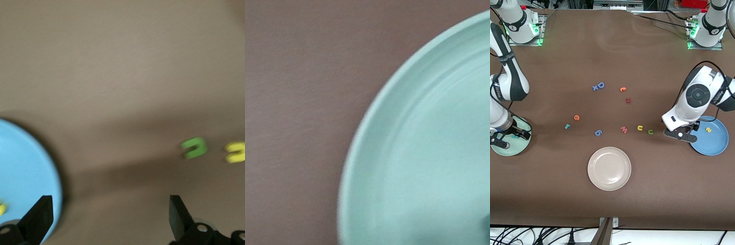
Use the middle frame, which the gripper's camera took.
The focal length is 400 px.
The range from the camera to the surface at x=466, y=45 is 18.1 cm.
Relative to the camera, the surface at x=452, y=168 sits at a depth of 19.7 cm.
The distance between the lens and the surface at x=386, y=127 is 18.9 cm.
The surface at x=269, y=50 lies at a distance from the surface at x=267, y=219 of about 8.7 cm.
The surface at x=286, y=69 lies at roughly 21.4 cm from the camera.
